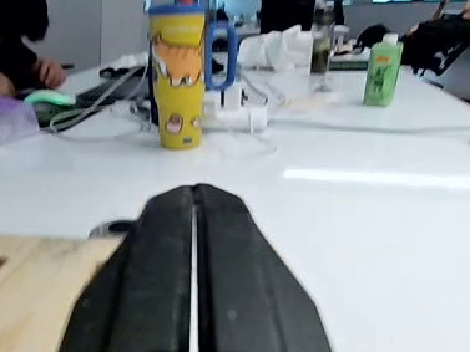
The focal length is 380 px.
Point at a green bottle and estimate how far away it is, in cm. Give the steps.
Pixel: (385, 54)
Edges: (378, 104), (389, 34)
Size in pixels = sqrt((389 - 378)**2 + (104 - 34)**2) = 71 px
Physical size ~ 14.0 cm
Depth = focal length * physical size / size in pixels = 380 * 14.0 / 71 = 74.9 cm
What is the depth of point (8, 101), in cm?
69.9
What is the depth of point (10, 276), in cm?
28.7
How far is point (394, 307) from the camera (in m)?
0.268
